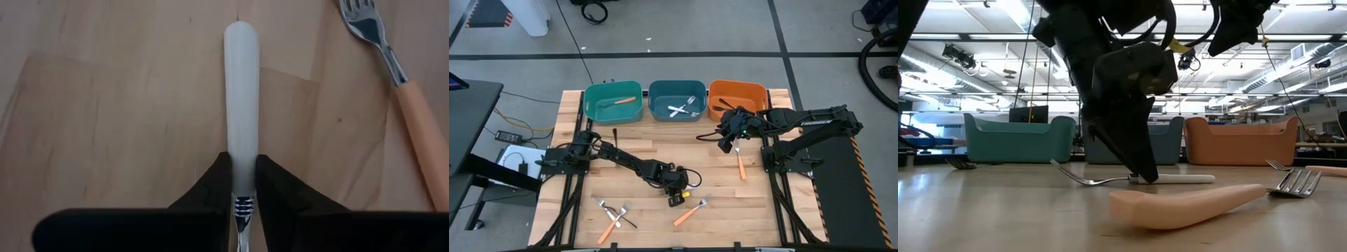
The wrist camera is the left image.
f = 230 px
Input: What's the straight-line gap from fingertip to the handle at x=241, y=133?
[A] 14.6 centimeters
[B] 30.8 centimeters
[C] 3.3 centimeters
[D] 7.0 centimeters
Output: [C] 3.3 centimeters
